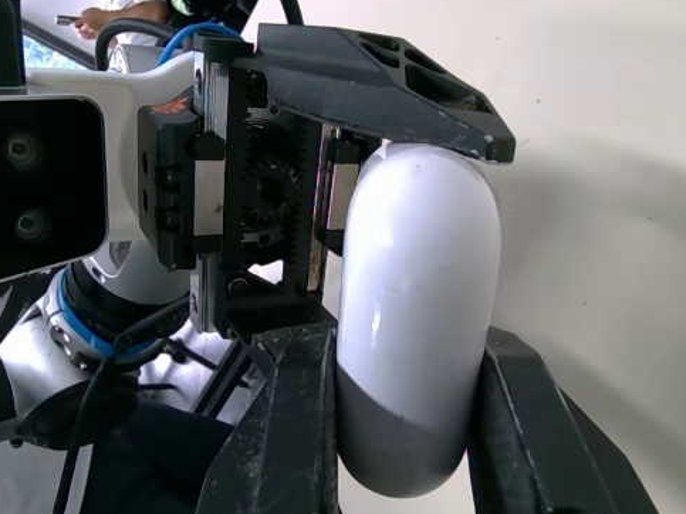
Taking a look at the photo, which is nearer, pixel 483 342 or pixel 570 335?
pixel 483 342

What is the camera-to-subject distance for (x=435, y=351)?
71 millimetres

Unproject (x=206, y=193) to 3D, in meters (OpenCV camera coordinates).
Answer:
(-0.034, -0.016, 0.142)

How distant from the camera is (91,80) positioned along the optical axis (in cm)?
16.0

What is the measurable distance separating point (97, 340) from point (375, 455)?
25.4cm

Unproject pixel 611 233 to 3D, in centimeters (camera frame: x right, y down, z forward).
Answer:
(9.5, -0.8, 19.6)

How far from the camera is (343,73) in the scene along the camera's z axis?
0.322 ft

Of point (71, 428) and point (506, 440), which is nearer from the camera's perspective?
point (506, 440)

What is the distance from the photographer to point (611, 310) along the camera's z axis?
0.606 ft

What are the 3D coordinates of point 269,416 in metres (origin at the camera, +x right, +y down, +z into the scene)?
(-0.009, 0.019, 0.067)

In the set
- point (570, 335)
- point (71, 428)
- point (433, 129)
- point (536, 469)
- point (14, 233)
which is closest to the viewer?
point (536, 469)

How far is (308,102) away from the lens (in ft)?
0.353

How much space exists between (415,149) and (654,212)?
0.471ft

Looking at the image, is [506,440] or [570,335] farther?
[570,335]

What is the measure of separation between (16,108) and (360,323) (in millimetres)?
108

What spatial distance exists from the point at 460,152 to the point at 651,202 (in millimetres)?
135

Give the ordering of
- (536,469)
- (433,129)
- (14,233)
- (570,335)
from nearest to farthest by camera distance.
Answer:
1. (536,469)
2. (433,129)
3. (14,233)
4. (570,335)

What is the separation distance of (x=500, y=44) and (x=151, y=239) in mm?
217

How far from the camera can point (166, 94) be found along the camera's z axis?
0.561ft

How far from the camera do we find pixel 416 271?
7.0cm

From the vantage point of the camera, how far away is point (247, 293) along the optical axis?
0.153 metres

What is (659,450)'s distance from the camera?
155 mm
